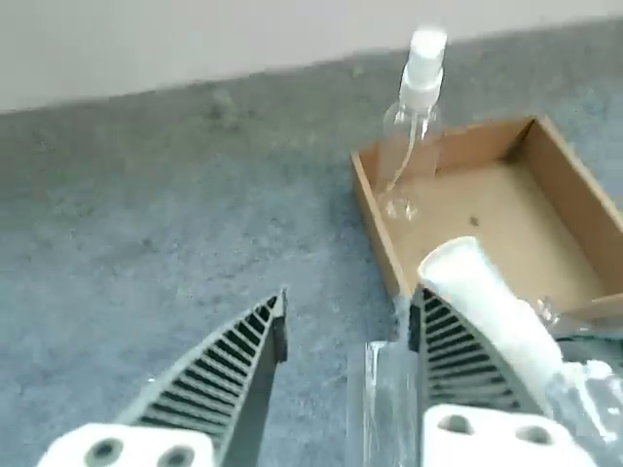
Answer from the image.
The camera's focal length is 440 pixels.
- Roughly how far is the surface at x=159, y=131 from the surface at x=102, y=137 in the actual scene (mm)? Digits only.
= 53
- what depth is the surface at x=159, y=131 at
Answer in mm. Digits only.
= 415
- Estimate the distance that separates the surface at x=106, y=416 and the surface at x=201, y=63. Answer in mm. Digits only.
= 331
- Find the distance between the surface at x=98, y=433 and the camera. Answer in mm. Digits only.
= 75
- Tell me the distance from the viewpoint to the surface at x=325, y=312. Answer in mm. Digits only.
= 300
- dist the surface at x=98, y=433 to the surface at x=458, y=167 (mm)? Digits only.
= 343
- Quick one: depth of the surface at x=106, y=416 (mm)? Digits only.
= 269
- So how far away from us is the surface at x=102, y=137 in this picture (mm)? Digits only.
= 415
